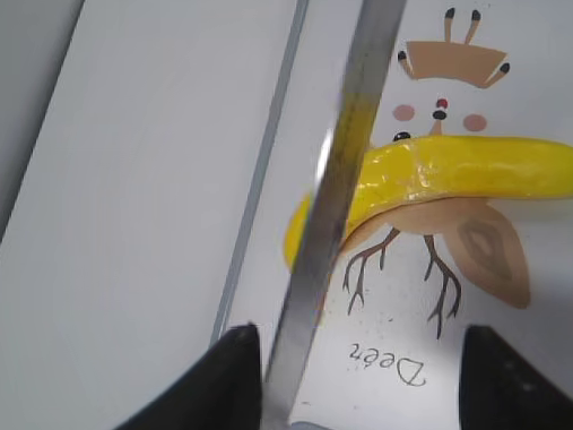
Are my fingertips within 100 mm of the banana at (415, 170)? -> No.
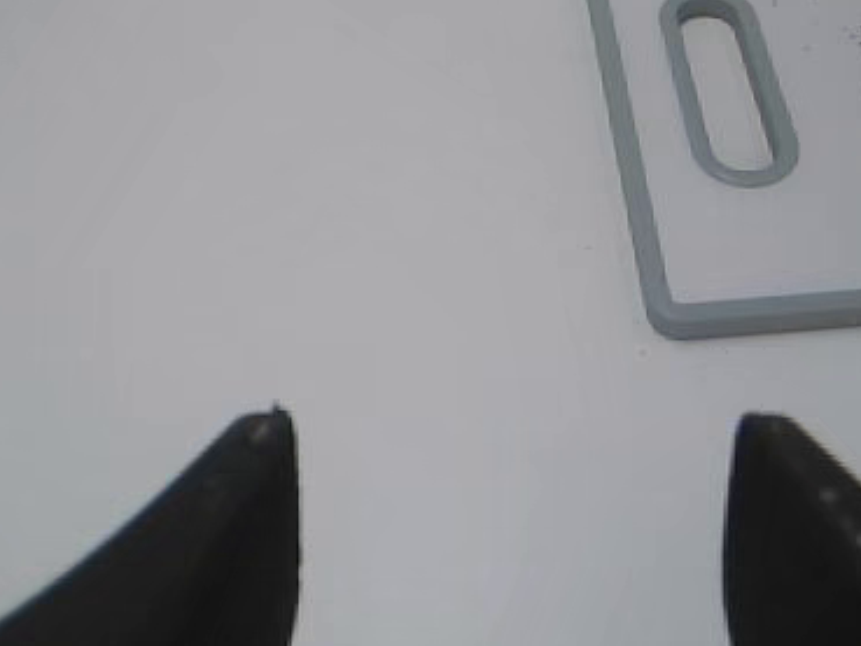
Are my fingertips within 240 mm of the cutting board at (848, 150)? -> No.
